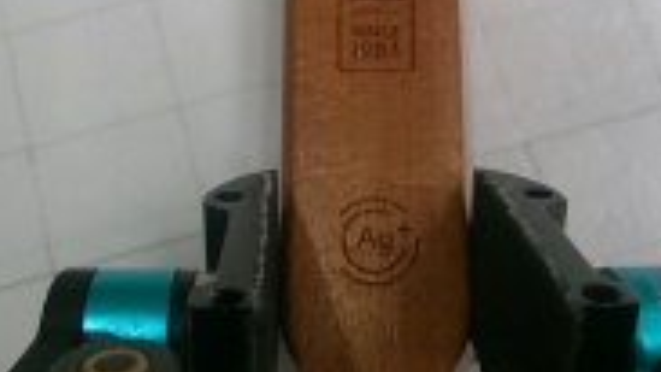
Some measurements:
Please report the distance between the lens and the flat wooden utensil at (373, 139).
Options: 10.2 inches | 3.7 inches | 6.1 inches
3.7 inches
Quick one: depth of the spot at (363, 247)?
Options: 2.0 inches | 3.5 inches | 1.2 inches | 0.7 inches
3.5 inches
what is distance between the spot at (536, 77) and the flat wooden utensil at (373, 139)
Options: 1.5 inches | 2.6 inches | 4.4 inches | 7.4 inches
1.5 inches
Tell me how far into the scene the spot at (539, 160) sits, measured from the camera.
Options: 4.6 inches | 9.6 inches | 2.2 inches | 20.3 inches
4.6 inches
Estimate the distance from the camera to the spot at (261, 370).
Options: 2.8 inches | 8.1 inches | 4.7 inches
2.8 inches
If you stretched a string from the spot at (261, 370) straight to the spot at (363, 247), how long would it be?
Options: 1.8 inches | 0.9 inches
0.9 inches
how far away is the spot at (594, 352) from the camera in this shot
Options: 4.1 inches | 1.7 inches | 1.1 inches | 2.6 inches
2.6 inches
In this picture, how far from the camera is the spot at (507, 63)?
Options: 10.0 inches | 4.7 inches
4.7 inches
